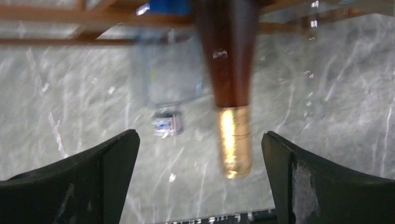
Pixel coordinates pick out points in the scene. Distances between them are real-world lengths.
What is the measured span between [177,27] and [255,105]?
0.540ft

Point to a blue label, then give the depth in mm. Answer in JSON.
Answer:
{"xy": [169, 1], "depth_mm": 182}

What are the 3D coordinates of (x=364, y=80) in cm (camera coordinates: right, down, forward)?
(21.0, -3.9, 27.4)

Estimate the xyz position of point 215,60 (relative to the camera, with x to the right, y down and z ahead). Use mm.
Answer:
(13, -39, 171)

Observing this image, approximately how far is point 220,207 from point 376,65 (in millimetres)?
283

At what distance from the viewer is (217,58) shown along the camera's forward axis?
169 millimetres

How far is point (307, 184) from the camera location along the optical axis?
81 millimetres

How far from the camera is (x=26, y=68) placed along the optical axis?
14.51 inches

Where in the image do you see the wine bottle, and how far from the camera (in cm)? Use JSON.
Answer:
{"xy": [229, 61], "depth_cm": 16.8}

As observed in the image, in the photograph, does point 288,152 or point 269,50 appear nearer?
point 288,152

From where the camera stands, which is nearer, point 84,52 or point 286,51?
point 286,51

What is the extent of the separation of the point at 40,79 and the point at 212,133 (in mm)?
282

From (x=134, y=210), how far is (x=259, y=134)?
9.17 inches

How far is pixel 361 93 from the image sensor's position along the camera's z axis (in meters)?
0.277

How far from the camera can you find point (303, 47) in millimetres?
282

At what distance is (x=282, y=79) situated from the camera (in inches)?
11.57

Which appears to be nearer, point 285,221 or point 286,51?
point 285,221

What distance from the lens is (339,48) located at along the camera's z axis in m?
0.274

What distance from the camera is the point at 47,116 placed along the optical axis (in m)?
0.376

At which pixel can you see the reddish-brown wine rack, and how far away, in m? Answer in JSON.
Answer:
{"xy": [44, 9], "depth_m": 0.138}
